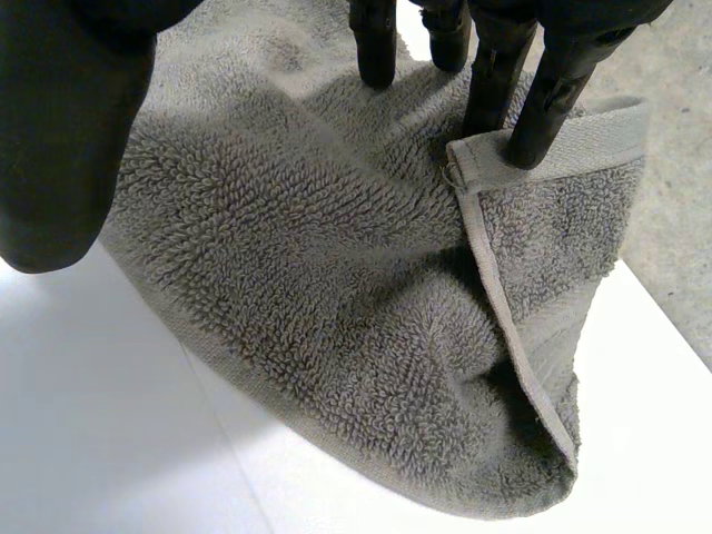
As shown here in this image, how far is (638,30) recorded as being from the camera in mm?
480

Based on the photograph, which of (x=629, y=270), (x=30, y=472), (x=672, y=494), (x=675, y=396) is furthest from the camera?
(x=629, y=270)

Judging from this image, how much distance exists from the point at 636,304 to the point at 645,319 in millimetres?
18

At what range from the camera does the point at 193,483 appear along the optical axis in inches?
5.77

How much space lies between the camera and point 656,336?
450mm

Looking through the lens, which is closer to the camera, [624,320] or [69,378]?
[69,378]

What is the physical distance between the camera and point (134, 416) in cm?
14.6

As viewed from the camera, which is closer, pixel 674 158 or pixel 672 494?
pixel 672 494

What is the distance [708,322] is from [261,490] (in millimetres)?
541

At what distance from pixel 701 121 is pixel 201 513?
575mm

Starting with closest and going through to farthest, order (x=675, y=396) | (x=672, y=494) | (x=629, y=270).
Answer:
1. (x=672, y=494)
2. (x=675, y=396)
3. (x=629, y=270)

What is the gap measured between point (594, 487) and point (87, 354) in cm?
29.9

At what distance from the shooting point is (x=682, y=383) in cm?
42.4

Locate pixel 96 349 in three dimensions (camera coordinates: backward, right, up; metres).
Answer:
(-0.148, -0.087, -0.029)

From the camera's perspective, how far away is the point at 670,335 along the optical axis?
1.541ft

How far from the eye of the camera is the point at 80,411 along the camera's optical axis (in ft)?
0.46

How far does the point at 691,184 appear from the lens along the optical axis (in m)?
0.47

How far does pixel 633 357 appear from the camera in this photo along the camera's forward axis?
0.39 meters

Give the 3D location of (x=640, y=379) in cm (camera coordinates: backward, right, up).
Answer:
(-37.6, 25.0, -10.1)

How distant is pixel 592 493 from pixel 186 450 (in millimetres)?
256

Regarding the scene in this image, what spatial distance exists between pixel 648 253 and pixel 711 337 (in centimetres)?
11.3

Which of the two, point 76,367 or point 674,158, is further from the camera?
point 674,158

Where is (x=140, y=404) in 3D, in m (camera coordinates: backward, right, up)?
(-0.148, -0.072, -0.048)
